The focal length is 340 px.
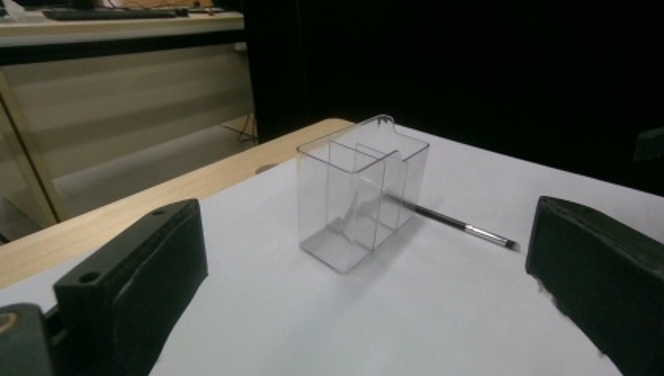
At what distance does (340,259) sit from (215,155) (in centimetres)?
158.6

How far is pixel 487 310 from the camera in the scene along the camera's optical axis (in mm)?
266

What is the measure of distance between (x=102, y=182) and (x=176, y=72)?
0.598 meters

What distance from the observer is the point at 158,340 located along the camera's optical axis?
6.7cm

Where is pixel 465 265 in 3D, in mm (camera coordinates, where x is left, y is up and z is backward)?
(-122, -70, -310)

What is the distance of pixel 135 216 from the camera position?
0.377 metres

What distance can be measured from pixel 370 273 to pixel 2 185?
1342 millimetres

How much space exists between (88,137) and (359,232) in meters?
1.310

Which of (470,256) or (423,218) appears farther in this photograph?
(423,218)

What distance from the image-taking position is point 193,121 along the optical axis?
4.922ft

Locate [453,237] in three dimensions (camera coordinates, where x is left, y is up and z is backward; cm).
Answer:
(-12.3, -4.9, -34.5)

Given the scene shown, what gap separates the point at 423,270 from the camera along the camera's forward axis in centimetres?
30.2

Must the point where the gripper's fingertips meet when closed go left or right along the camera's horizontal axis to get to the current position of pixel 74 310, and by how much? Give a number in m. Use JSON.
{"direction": "left", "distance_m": 0.050}

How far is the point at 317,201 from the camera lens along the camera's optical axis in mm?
277

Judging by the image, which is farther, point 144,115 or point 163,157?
point 163,157

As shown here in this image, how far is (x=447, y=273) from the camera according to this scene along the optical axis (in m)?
0.299

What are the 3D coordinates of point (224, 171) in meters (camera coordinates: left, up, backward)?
(0.152, 0.024, -0.478)

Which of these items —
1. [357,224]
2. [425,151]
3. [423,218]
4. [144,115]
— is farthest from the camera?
[144,115]

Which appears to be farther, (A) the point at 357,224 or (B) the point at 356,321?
(A) the point at 357,224

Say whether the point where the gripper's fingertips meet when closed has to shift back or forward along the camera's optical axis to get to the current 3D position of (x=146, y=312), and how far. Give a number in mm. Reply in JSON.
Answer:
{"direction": "back", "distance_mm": 50}

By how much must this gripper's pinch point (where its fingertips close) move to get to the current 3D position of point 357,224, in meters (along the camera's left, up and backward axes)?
(-0.011, -0.021, -0.160)

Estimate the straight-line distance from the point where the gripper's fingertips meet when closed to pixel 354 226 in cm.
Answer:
15.8

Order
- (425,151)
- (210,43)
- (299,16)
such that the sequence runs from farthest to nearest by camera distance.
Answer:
(299,16)
(210,43)
(425,151)

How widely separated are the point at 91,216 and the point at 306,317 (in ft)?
0.938

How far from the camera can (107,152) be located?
1.273 metres

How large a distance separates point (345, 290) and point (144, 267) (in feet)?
0.754

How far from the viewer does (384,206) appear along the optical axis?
29.8 cm
